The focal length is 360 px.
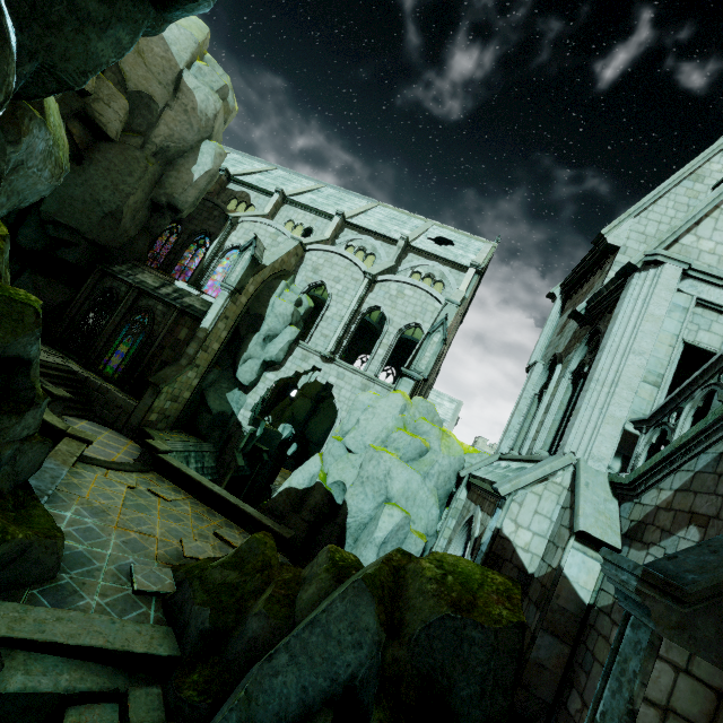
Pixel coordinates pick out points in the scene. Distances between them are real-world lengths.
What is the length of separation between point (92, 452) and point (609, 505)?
1793 cm

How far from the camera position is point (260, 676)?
573cm

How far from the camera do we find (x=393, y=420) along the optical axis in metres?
16.6

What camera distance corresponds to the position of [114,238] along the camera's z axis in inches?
904

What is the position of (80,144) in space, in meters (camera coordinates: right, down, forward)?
(-15.98, -12.38, 20.58)

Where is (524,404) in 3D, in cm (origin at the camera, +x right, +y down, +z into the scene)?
(682, 182, 1510)

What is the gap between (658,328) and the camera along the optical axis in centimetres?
826

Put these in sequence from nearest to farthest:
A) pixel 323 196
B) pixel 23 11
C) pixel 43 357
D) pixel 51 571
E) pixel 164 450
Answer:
1. pixel 23 11
2. pixel 51 571
3. pixel 164 450
4. pixel 43 357
5. pixel 323 196

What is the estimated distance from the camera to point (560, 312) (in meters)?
16.6

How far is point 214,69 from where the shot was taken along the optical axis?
81.9ft

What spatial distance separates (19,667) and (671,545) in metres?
10.6

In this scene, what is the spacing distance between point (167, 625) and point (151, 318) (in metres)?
18.3

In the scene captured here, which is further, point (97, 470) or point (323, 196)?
point (323, 196)

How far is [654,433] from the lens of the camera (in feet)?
23.0

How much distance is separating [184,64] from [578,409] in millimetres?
30615

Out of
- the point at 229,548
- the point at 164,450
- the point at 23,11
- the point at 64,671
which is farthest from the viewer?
the point at 164,450

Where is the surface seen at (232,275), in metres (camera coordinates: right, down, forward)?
(-7.58, -5.07, 21.19)

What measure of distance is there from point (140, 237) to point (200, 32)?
1515 centimetres

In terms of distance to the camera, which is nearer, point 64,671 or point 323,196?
point 64,671

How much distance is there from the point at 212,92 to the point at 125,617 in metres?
29.1

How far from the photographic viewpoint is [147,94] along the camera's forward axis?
2230cm

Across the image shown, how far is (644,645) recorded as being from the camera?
3150 millimetres

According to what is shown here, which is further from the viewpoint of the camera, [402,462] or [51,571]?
[402,462]
